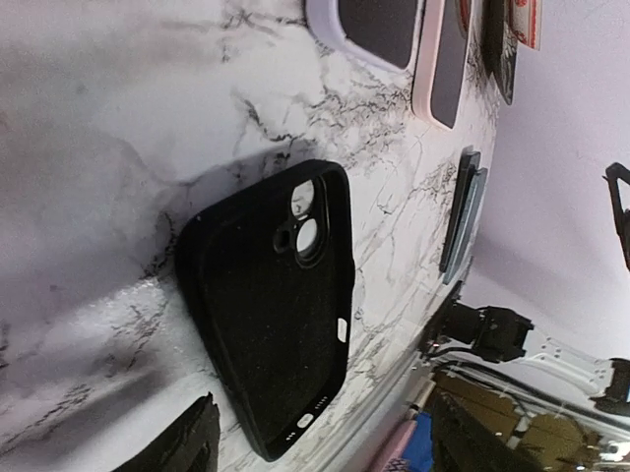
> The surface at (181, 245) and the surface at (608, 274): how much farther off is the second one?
Roughly 43.0 cm farther from the camera.
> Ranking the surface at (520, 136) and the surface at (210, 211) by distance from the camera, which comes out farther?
The surface at (520, 136) lies farther out.
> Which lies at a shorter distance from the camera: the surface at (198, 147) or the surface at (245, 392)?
The surface at (198, 147), I think.
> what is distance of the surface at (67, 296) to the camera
Estimated at 6.3 cm.
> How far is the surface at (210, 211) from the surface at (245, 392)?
That's roughly 7.6 cm.
